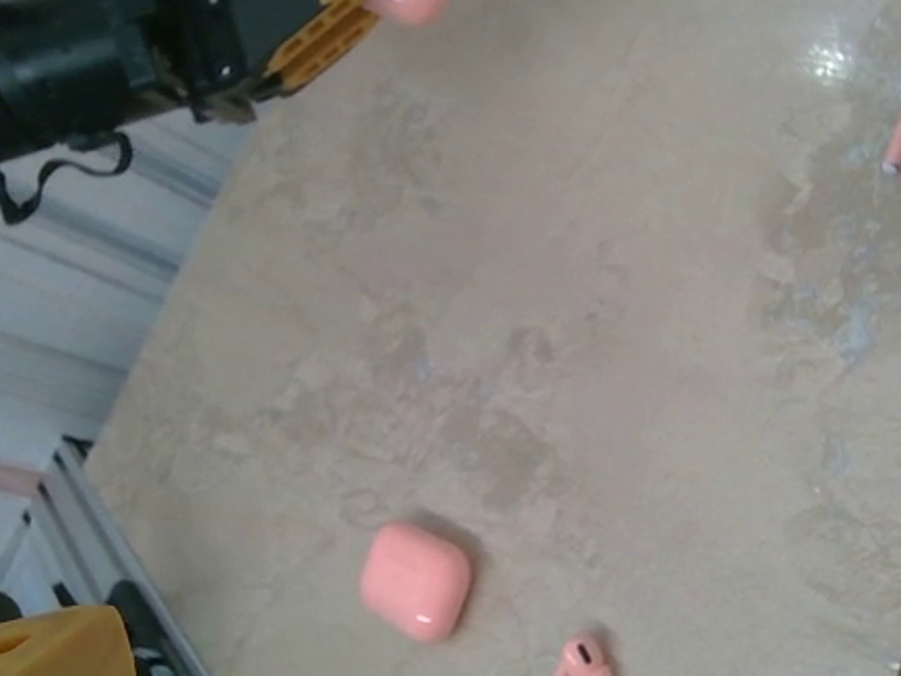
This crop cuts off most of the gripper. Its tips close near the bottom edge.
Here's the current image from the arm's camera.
<question>Along the approach vector, what's the offset from the TCP to the pink charging case near (418, 573)? Answer in cm.</question>
<answer>roughly 20.8 centimetres</answer>
<question>What lateral correction lines the TCP up with the pink charging case near (418, 573)? Answer in cm.</question>
<answer>left by 4.3 centimetres</answer>
